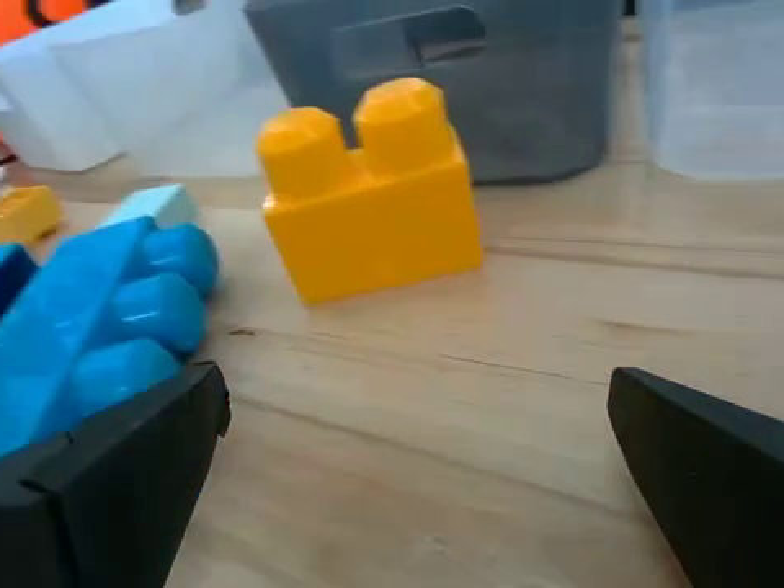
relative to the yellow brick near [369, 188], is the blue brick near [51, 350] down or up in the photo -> down
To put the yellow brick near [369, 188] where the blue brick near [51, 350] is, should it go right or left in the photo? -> left
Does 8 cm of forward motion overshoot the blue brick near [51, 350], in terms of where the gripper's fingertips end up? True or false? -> true
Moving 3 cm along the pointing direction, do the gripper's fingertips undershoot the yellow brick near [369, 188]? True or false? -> true
